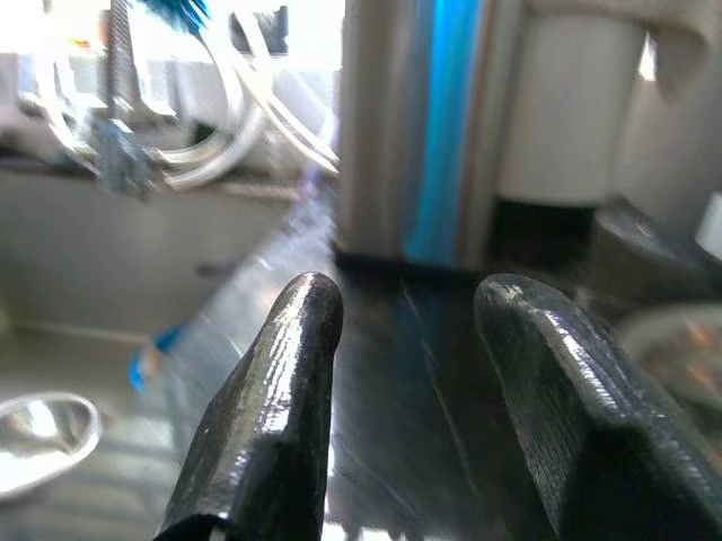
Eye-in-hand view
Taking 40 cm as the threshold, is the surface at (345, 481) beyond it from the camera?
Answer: No.
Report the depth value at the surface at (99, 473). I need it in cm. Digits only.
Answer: 15.0
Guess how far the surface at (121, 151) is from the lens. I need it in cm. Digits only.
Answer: 34.0
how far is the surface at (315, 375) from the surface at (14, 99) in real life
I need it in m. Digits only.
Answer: 0.702
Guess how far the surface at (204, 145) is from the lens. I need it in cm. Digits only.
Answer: 52.0
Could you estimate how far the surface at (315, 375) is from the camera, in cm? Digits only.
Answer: 6.7
